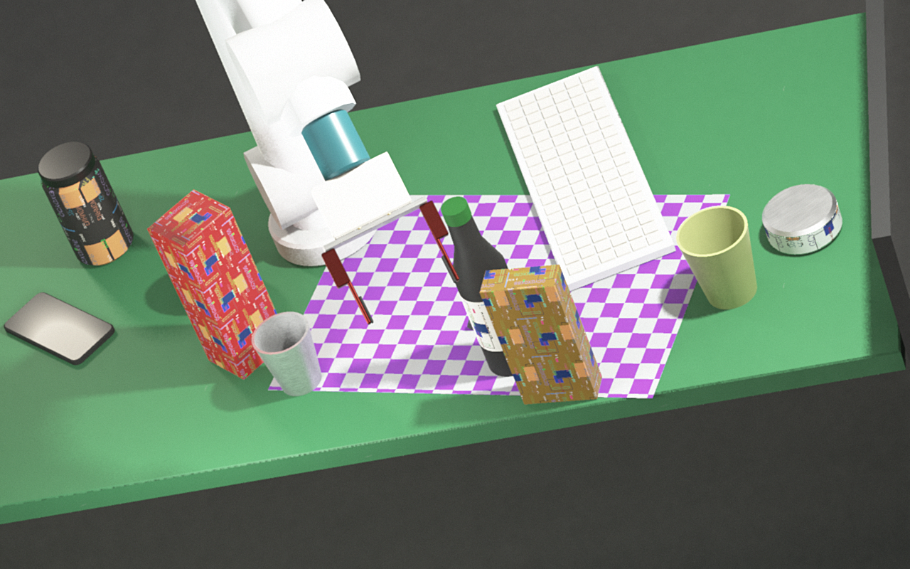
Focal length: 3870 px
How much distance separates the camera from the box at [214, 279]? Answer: The depth is 4.32m.
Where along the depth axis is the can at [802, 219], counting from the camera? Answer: I'd estimate 4.27m.
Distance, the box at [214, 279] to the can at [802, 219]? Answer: That's roughly 0.66m.
